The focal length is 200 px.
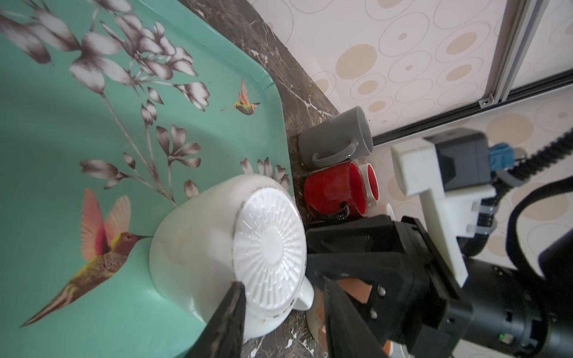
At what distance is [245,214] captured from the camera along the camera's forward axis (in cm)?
11.0

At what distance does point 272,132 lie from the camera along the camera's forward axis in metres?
0.31

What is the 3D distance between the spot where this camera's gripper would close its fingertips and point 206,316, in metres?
0.05

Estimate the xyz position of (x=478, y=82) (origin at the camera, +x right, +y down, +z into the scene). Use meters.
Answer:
(0.598, -0.278, 0.614)

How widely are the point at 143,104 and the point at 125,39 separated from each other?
52 mm

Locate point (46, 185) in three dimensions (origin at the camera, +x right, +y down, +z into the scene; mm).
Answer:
(-136, 3, 114)

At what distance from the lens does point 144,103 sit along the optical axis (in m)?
0.17

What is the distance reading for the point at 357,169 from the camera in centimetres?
35.5

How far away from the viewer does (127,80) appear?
0.16 metres

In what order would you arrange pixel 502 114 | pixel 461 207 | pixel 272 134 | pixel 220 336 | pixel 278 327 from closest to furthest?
pixel 220 336 < pixel 461 207 < pixel 278 327 < pixel 272 134 < pixel 502 114

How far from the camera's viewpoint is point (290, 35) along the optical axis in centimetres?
44.8

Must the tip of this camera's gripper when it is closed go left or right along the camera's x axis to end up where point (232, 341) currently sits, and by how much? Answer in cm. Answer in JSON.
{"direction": "left", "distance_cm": 1.8}

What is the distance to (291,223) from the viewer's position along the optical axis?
14.5cm

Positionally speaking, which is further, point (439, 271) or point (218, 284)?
point (439, 271)

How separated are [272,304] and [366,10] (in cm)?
52.9

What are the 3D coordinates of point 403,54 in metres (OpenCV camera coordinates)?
(0.307, -0.301, 0.518)

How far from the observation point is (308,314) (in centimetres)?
28.0

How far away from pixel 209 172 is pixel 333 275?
146 millimetres

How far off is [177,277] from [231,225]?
0.05 meters

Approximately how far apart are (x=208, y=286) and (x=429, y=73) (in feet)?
2.44

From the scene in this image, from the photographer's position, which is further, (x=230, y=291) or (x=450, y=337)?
(x=450, y=337)

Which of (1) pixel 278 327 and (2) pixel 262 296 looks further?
(1) pixel 278 327

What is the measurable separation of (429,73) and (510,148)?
60.1 centimetres

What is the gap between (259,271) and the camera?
0.364ft

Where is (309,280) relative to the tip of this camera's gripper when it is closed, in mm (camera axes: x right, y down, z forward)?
(22, 28, 73)

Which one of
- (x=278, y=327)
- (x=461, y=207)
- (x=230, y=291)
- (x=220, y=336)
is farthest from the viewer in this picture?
(x=278, y=327)

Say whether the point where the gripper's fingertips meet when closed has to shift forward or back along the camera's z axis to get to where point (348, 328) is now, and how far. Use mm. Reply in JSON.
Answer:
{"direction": "back", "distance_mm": 29}
